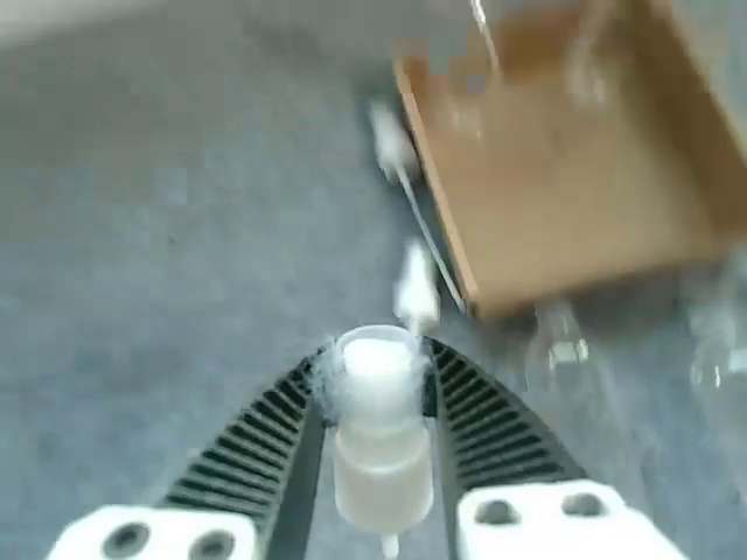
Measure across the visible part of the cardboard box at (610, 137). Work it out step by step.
Physical size: about 15.3 cm
Edges: (433, 194), (717, 104)
Size in the image = sqrt((717 - 433)^2 + (194 - 104)^2) = 298 px
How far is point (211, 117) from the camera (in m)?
0.360
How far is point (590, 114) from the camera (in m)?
0.319
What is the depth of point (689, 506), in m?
0.254
